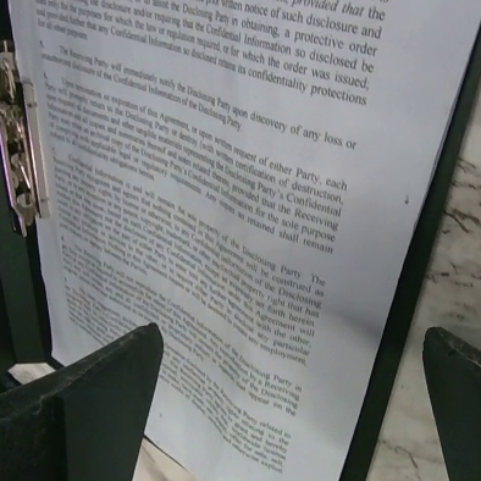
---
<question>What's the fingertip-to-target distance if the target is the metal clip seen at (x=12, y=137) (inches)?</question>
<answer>It's 7.8 inches.</answer>
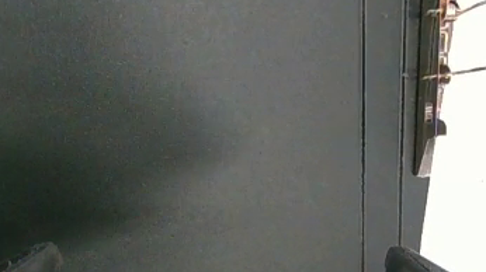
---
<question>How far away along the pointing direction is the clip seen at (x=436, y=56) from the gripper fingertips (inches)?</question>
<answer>I'd say 3.8 inches.</answer>
